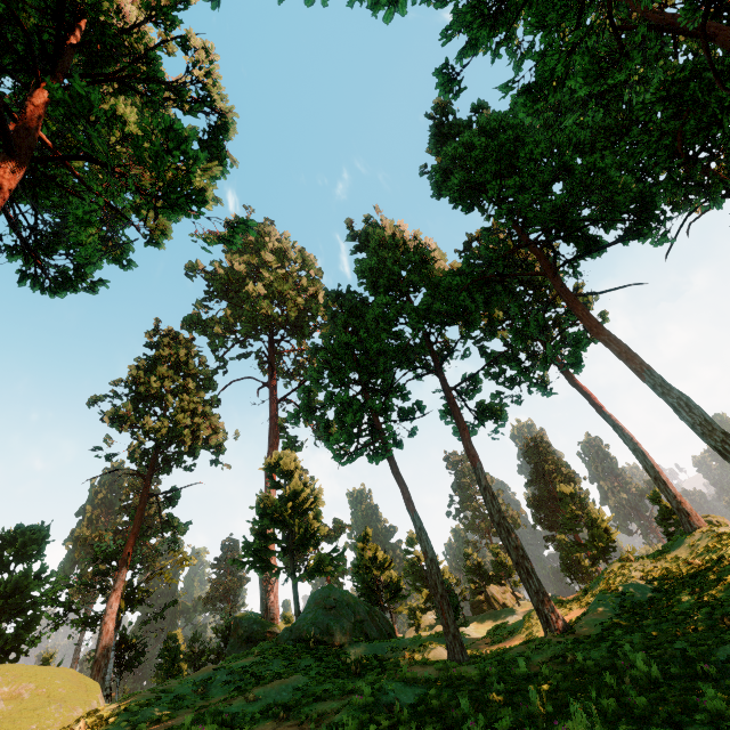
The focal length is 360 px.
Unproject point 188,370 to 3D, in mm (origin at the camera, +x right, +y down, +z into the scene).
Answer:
(-16431, 479, 34031)

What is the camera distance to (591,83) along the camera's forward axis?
728 cm

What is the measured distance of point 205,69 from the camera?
1181 cm

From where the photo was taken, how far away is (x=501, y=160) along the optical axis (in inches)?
796

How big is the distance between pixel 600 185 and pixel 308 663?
24.9 meters

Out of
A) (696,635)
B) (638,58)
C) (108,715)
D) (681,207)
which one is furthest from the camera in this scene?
(681,207)

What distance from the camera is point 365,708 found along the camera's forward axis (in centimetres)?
838

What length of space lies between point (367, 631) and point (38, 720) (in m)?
14.7

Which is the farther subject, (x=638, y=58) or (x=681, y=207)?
(x=681, y=207)

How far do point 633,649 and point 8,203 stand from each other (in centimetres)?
3300

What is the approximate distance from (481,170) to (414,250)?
7.50m

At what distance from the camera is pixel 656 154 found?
1883cm

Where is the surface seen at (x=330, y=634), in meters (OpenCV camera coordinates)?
(-1.89, 14.64, 19.81)

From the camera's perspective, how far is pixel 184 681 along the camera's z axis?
1500 centimetres

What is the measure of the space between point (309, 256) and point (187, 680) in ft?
163

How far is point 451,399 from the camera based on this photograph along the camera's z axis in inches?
888

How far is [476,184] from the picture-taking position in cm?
2092

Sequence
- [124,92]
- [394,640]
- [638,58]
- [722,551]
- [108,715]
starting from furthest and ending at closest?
[394,640] → [124,92] → [722,551] → [108,715] → [638,58]

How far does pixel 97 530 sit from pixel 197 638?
26.3 meters

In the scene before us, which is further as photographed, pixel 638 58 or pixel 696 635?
pixel 696 635

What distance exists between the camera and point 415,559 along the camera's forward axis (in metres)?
43.7

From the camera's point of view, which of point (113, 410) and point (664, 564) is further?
point (113, 410)

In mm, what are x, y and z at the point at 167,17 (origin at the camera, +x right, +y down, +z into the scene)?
(-6218, -10913, 11469)
